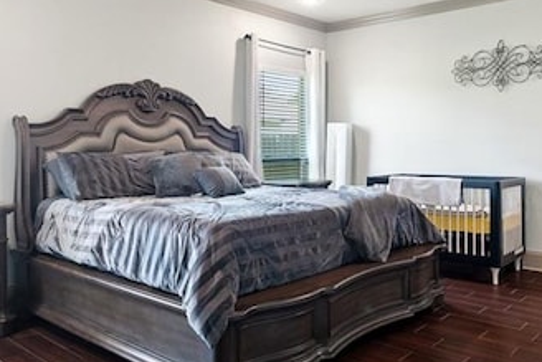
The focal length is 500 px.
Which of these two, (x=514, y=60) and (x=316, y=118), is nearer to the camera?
(x=514, y=60)

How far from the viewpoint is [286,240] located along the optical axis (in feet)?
8.75

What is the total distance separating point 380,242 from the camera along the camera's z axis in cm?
310

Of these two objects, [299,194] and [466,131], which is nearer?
[299,194]

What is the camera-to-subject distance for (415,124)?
5.40m

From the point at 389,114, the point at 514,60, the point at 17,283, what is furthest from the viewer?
the point at 389,114

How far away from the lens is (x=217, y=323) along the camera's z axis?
7.33ft

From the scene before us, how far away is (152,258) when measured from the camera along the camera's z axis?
262 cm

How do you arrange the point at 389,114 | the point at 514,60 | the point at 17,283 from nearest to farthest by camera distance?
the point at 17,283
the point at 514,60
the point at 389,114

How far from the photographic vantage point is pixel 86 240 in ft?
10.3

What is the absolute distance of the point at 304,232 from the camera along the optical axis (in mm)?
2769

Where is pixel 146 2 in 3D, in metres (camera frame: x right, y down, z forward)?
(-1.06, -1.56, 4.52)

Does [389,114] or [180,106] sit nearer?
[180,106]

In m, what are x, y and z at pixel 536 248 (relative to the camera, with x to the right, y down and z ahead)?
(2.51, 0.64, 4.51)

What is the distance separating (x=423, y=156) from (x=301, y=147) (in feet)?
4.77

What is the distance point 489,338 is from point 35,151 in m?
3.36

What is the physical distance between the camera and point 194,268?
92.0 inches

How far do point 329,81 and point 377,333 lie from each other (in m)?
3.77

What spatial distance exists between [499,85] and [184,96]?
3023 mm

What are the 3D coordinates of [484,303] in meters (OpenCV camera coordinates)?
(1.62, 0.92, 3.67)

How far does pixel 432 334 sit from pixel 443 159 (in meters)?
2.51

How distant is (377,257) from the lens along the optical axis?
305cm

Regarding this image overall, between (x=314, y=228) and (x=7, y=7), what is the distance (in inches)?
107
